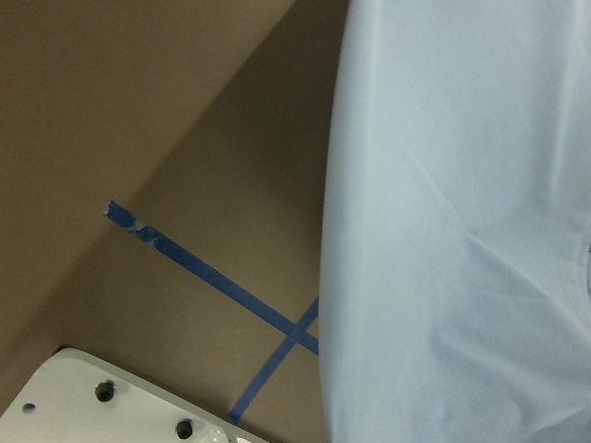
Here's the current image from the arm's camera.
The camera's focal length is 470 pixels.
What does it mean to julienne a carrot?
Cut it into thin matchsticks
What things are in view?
There is a pale blue cloth, blue tape, a brown surface and a white plate with dark holes.
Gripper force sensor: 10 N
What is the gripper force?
10 N
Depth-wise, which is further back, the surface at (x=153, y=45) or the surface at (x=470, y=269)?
The surface at (x=470, y=269)
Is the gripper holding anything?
No held object can be made out, as only part of a white plate with dark holes shows at the bottom edge.
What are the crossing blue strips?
They look like strips of blue tape stuck on a brown surface.
